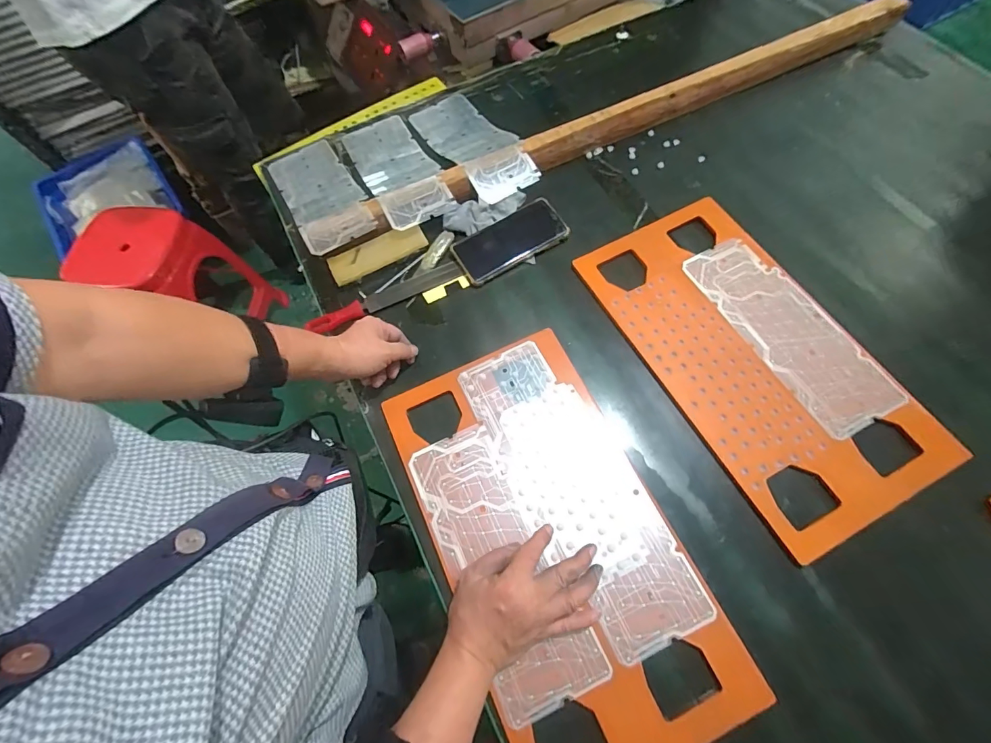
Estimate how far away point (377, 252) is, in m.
0.61
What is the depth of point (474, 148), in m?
0.68
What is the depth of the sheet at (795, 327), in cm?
54.6
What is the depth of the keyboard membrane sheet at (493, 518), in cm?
45.8
